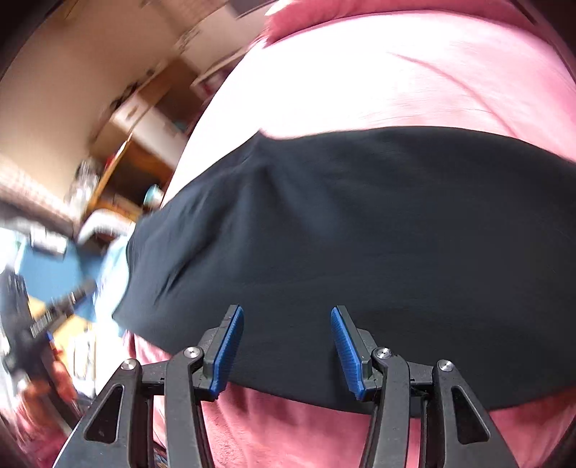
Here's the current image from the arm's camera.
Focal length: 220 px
The camera sees pixel x=146, y=209 at a depth of 119.8 cm.
Pixel x=103, y=319 has a depth from the camera of 64.7 cm.
Pixel x=237, y=269 appears at a camera distance of 19.0 cm.
The photo places pixel x=361, y=265 at a depth of 14.9 cm.
